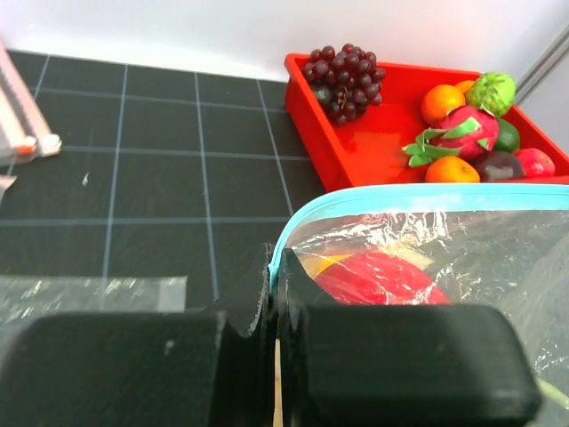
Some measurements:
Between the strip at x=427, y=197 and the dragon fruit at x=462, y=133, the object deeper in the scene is the dragon fruit.
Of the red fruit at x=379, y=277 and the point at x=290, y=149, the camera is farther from the point at x=290, y=149.
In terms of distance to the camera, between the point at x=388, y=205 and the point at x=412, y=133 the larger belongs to the point at x=412, y=133.
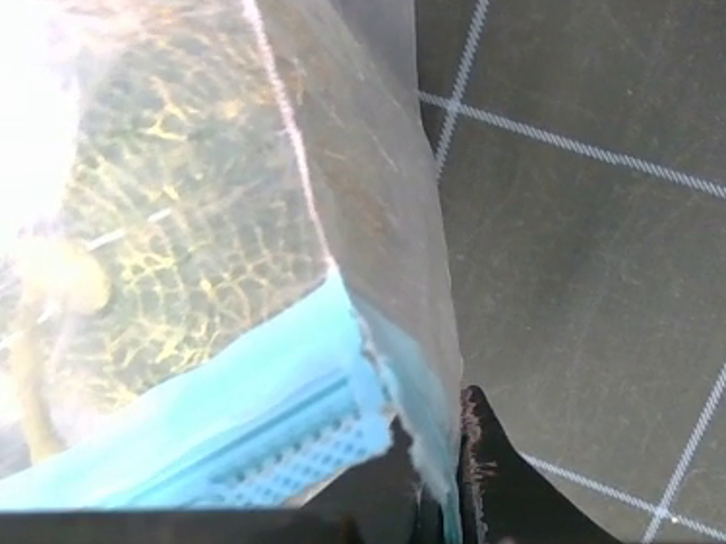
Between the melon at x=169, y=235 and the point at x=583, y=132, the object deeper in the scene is the melon at x=169, y=235.
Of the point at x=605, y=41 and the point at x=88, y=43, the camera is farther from the point at x=88, y=43.
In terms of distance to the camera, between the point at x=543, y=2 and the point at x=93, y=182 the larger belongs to the point at x=93, y=182.
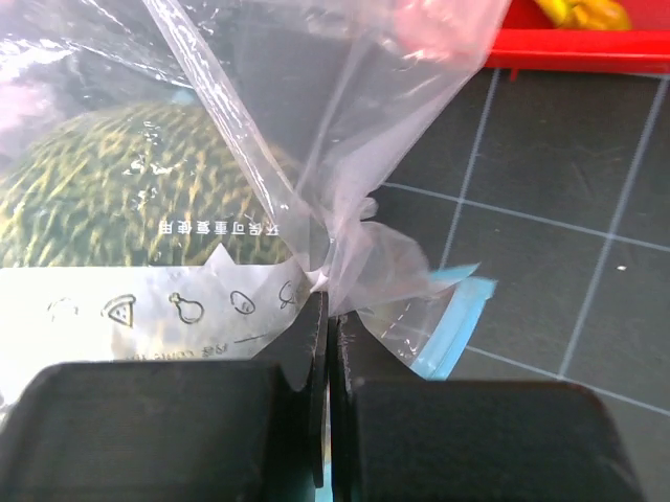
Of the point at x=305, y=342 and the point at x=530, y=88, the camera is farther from the point at x=530, y=88.
